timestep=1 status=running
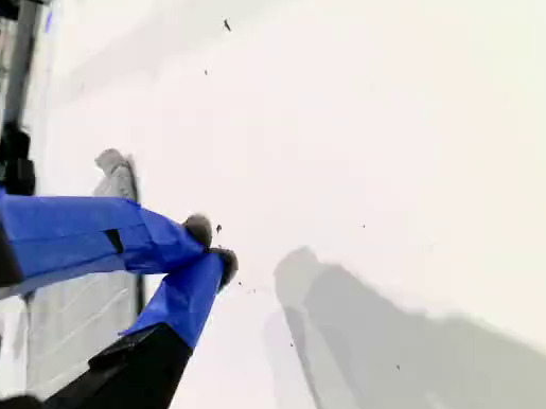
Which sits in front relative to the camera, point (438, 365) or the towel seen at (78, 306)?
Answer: Looks like point (438, 365).
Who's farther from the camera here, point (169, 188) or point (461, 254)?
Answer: That's point (169, 188).
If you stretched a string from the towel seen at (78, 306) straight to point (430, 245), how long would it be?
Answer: Approximately 29.5 centimeters.
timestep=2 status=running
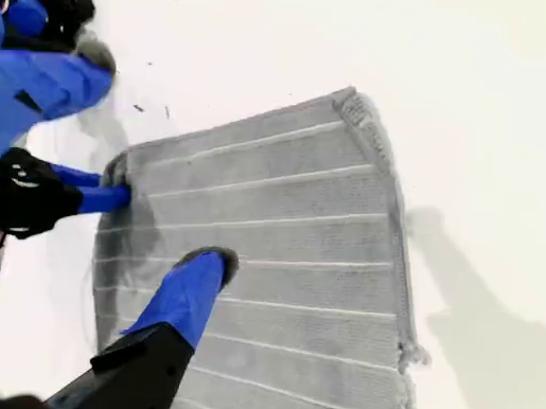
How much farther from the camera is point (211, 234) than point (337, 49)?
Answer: Approximately 6.8 centimeters.
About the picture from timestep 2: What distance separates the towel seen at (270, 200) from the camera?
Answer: The towel seen at (270, 200) sits about 30.2 centimeters away.
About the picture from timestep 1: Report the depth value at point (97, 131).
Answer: I'd estimate 36.7 centimeters.
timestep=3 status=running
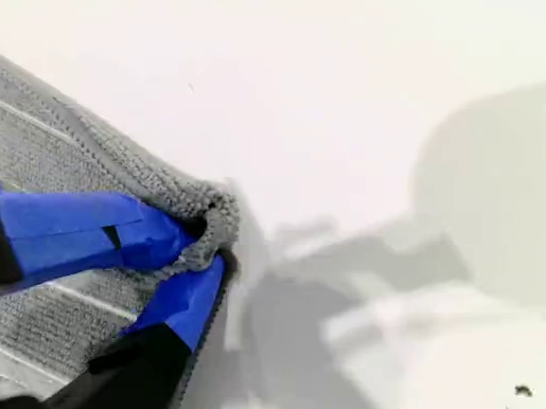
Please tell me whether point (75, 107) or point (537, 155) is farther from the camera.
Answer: My answer is point (75, 107).
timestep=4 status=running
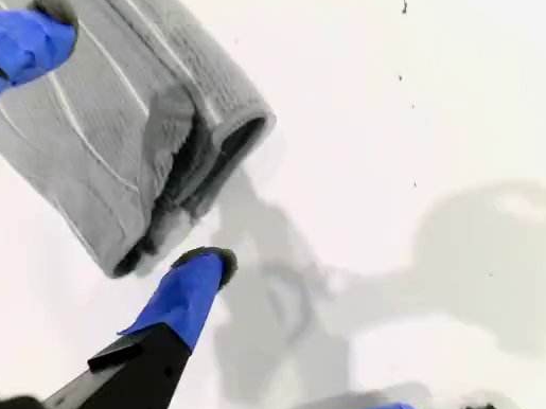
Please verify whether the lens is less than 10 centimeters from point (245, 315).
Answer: No.
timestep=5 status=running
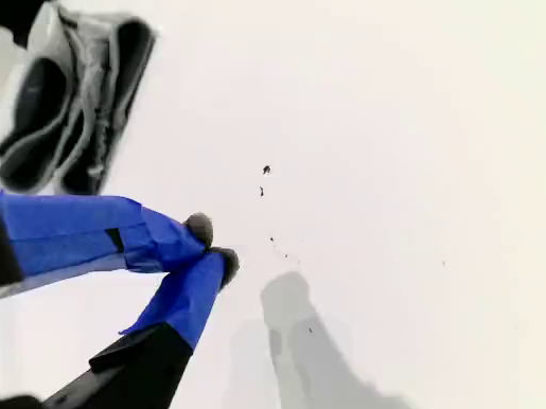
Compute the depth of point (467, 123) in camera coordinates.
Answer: Estimated at 12.7 centimeters.
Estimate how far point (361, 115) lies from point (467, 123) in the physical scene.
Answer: Just about 3.6 centimeters.
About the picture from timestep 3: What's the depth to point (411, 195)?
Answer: Somewhere near 12.4 centimeters.
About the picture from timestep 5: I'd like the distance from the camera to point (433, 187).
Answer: 12.9 centimeters, roughly.
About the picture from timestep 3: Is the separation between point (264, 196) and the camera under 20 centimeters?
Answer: Yes.
